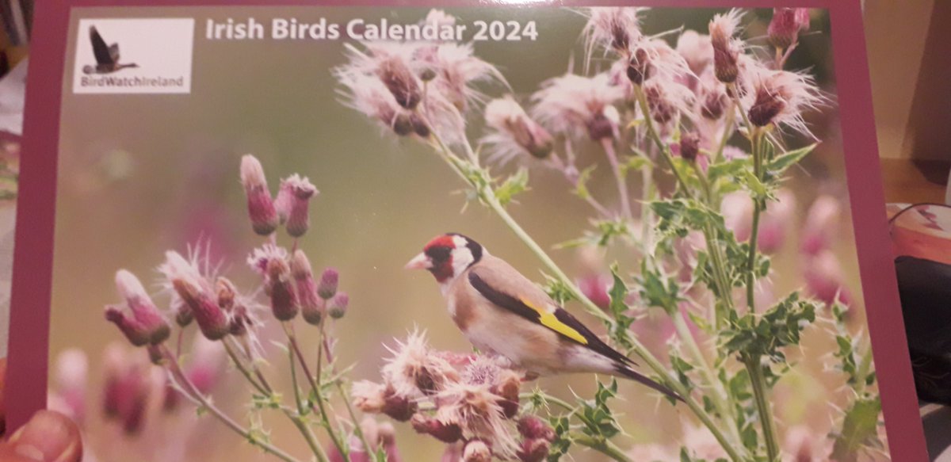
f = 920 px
Q: The white logo box — how long is it (centimeters)?
A: About 4.1 cm.
Q: Say the depth of the white logo box. I need it in centimeters.
A: About 32.0 cm.
